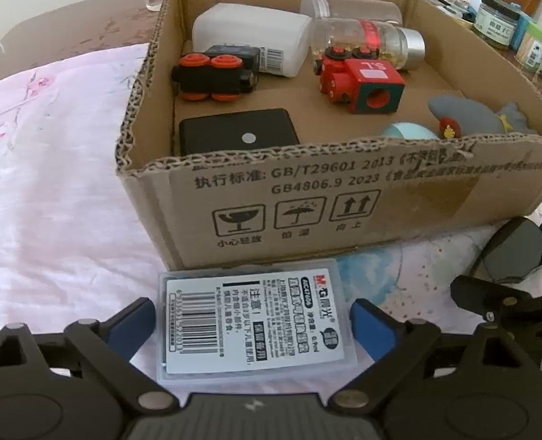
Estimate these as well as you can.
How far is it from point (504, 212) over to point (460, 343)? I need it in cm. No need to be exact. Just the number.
14
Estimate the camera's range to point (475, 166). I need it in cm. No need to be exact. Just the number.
13
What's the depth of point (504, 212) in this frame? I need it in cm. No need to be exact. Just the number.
17
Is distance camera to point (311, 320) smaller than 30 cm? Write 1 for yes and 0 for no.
1
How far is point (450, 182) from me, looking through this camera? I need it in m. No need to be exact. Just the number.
0.13
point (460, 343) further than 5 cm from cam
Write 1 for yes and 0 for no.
1
